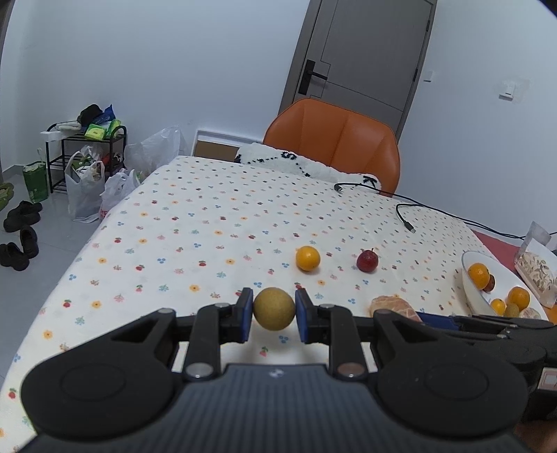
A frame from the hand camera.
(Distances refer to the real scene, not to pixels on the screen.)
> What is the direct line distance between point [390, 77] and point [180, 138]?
143.9 cm.
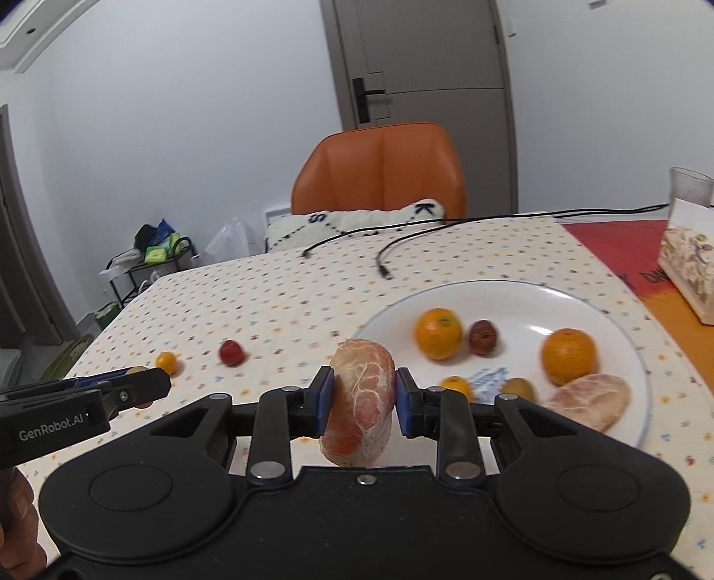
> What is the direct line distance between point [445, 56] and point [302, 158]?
91.1 cm.
